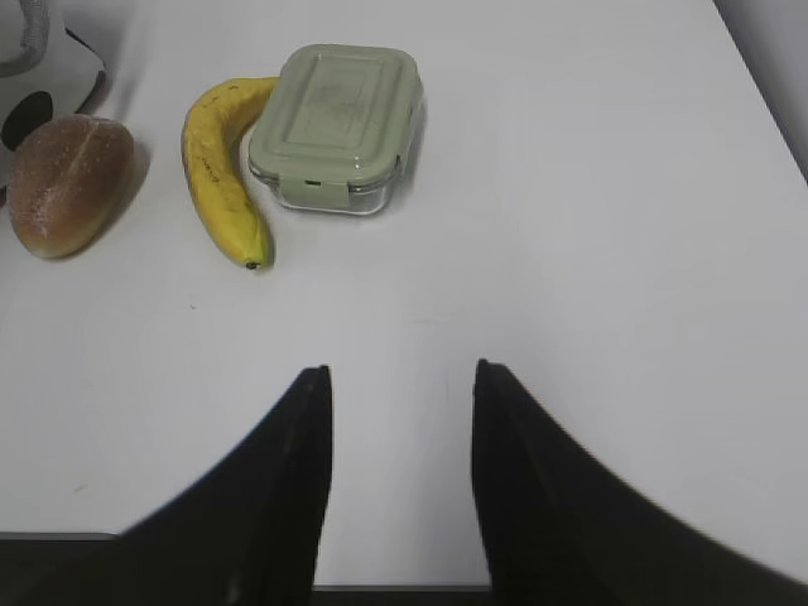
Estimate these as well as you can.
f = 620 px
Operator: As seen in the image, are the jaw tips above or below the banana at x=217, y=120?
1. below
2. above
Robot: 1
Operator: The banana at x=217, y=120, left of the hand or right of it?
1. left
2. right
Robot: 1
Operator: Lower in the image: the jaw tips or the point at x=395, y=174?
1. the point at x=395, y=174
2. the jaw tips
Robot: 2
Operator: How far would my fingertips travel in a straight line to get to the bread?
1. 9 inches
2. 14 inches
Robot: 2
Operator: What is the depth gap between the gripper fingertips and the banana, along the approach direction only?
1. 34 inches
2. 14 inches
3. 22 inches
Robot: 2
